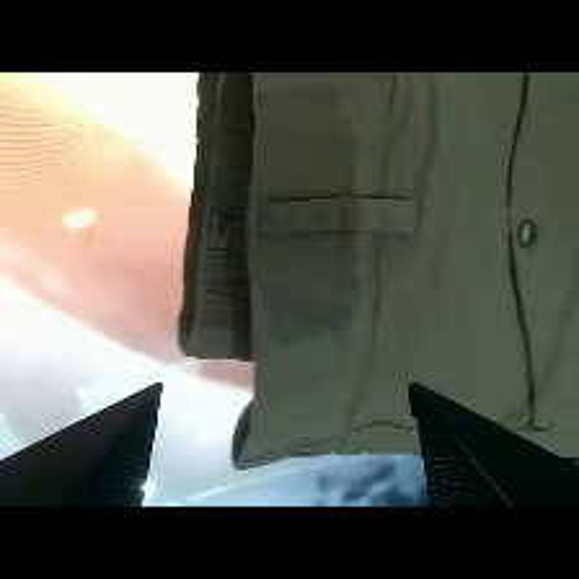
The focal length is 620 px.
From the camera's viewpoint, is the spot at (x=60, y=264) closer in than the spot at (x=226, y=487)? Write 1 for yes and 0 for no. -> 1
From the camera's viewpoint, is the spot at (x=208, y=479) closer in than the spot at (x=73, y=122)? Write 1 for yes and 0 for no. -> 0
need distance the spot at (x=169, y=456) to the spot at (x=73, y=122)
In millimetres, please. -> 122 millimeters
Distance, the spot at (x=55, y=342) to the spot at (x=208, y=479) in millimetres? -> 78 millimeters
